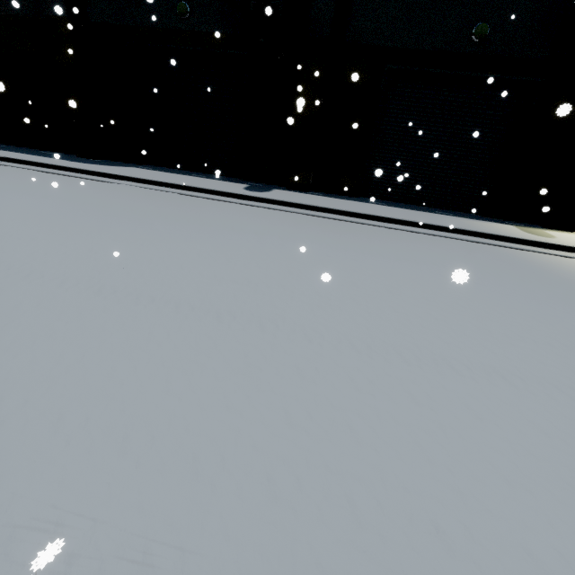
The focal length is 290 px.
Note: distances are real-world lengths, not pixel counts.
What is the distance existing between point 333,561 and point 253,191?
10532 mm

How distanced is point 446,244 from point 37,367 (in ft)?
30.6

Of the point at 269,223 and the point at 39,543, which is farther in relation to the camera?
the point at 269,223

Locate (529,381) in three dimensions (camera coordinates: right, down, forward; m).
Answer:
(3.06, 1.19, 3.63)

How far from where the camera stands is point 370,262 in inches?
259

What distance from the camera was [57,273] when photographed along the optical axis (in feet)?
15.4

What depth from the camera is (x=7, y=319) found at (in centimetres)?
360

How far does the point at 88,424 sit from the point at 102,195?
8747mm

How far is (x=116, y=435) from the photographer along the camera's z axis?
2480mm

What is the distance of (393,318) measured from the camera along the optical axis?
458cm

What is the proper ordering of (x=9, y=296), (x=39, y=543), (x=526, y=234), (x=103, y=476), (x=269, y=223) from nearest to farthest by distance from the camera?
(x=39, y=543)
(x=103, y=476)
(x=9, y=296)
(x=269, y=223)
(x=526, y=234)

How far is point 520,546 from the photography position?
209 cm

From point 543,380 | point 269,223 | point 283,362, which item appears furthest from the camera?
point 269,223

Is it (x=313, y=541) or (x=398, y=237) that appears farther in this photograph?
(x=398, y=237)

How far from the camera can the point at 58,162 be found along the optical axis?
11758 mm

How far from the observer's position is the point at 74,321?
3703mm

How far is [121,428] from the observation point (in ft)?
8.33

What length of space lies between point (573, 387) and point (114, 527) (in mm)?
5066

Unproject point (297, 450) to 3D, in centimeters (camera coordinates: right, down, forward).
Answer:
(9, 143, 253)

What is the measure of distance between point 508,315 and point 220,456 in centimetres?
530

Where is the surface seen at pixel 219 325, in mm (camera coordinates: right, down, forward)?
(-932, 525, 3949)

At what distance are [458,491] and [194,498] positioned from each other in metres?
2.12
